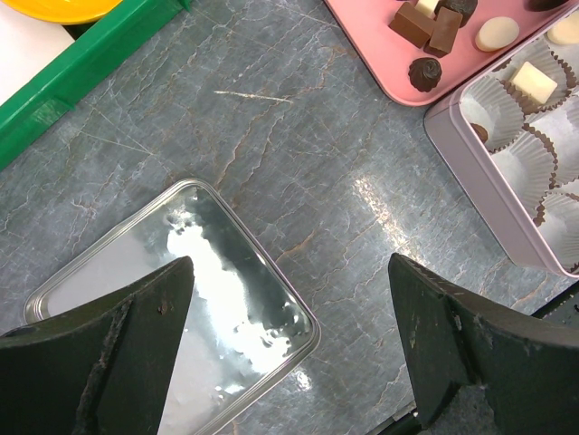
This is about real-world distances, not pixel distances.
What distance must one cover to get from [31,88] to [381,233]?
0.285 metres

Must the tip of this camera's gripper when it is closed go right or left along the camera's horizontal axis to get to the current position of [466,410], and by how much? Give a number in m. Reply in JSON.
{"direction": "right", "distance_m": 0.042}

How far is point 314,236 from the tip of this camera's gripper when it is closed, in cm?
16.7

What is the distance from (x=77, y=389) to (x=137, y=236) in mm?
247

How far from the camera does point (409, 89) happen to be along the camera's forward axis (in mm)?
318

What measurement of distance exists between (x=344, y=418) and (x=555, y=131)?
327 mm

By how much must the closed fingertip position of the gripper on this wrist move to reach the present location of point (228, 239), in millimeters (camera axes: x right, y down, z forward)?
(-55, -1, 157)

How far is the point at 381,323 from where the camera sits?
0.323 metres

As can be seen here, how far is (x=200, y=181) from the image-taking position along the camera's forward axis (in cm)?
30.4

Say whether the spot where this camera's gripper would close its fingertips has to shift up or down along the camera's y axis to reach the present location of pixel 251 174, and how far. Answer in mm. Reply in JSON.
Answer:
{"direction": "up", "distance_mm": 57}

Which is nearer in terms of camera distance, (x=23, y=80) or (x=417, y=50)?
(x=23, y=80)

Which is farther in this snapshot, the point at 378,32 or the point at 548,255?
the point at 378,32

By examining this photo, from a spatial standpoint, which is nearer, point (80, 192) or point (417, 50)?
point (80, 192)

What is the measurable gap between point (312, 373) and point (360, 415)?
61 millimetres

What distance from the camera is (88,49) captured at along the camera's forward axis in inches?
9.24

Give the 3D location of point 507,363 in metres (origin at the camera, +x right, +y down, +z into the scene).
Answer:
(0.040, 0.027, 0.066)

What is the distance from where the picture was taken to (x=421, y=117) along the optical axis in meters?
0.323

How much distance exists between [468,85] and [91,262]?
0.337 m

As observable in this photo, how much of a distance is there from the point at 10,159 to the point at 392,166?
1.053 ft

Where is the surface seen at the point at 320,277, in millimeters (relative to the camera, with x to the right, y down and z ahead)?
(23, 53, 317)

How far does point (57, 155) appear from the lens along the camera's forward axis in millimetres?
293

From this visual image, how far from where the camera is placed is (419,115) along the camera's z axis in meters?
0.323

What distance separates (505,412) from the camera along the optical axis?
69mm

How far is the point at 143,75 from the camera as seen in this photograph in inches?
11.75

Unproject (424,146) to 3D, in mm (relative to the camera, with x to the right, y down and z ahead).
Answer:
(119, -66, 324)
